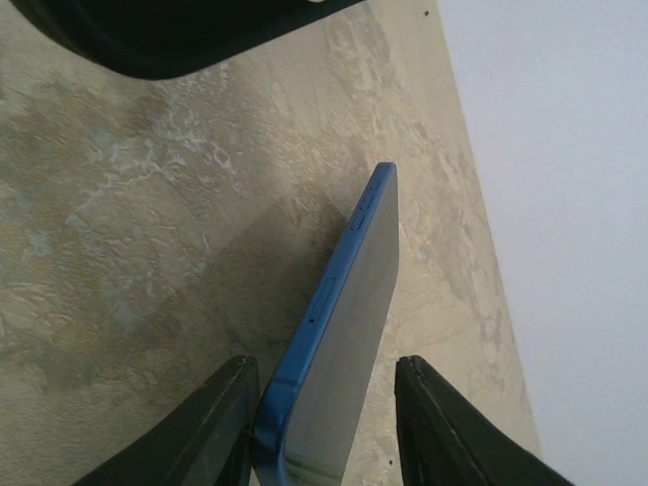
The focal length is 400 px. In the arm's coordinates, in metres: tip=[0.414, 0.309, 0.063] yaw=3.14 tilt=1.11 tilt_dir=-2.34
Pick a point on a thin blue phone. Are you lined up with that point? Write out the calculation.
Thin blue phone: at (309, 409)
Going straight down, the gripper lands at: (314, 377)
Offset right in the image ≈ 0.001 m
Offset up in the image ≈ -0.007 m
Image right, in the arm's axes = (cos(yaw), sin(yaw)) = (cos(3.14), sin(3.14)) = (-1.000, 0.002)
Image up, in the arm's axes = (-sin(yaw), cos(yaw)) = (-0.002, -1.000)
Move = offset right * image right + offset up * image up = 0.001 * (-1.000, 0.002) + (-0.007) * (-0.002, -1.000) = (-0.001, 0.007) m
Target = tip + move = (0.414, 0.309) + (-0.001, 0.007) = (0.413, 0.316) m
Distance to move = sqrt((-0.001)^2 + 0.007^2) = 0.007 m
Lined up (within 0.02 m)? 0.007 < 0.02, so yes
